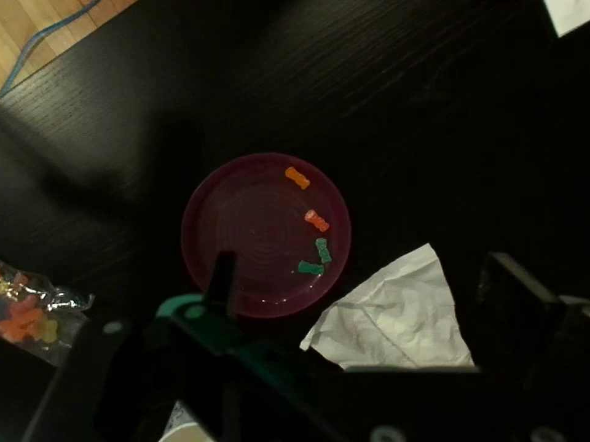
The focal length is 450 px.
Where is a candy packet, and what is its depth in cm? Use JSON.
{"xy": [20, 307], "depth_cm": 49.4}
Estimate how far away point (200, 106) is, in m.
0.475
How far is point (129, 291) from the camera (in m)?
0.511
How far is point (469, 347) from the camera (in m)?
0.558
